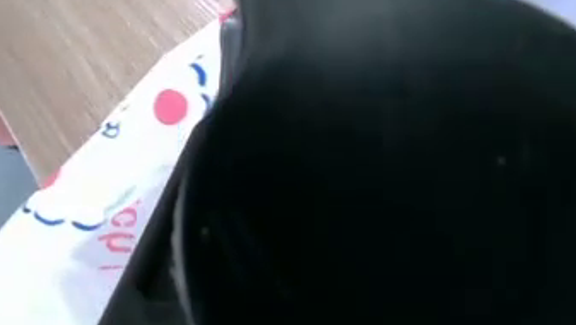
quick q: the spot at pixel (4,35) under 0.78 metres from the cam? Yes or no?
Yes.
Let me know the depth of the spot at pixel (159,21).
0.38 metres.
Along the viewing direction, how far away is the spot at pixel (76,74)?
0.38 metres.
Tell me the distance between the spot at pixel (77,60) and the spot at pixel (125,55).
0.04 metres.
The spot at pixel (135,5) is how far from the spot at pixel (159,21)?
0.03 metres.
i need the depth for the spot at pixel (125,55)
0.37 metres.
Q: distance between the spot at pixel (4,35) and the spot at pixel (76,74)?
0.09 metres.
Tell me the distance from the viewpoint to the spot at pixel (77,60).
0.38 metres.
